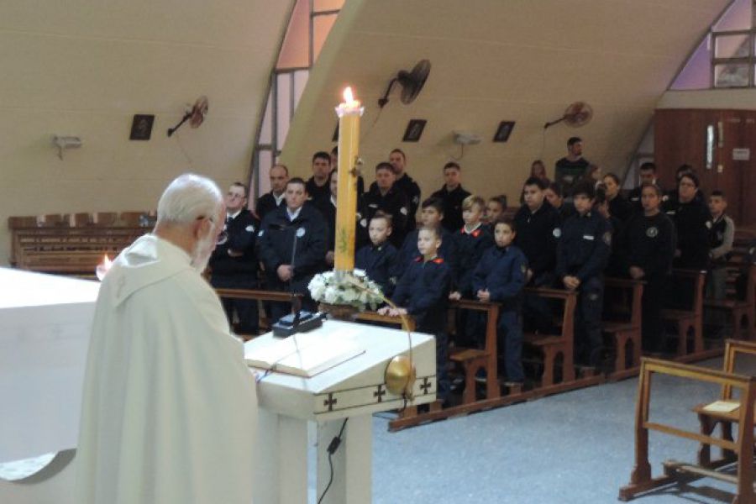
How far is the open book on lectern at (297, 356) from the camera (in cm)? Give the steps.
Edges: (248, 351), (353, 358)
Actual size ≈ 31.5 cm
Size in pixels = sqrt((353 - 248)^2 + (358 - 351)^2) = 105 px
Focal length ≈ 1200 px
Depth = focal length * actual size / size in pixels = 1200 * 31.5 / 105 = 360.0 cm
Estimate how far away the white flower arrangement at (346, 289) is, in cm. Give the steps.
Edges: (307, 285), (386, 298)
Actual size ≈ 27.7 cm
Size in pixels = sqrt((386 - 307)^2 + (298 - 285)^2) = 80 px
Depth = focal length * actual size / size in pixels = 1200 * 27.7 / 80 = 415.5 cm
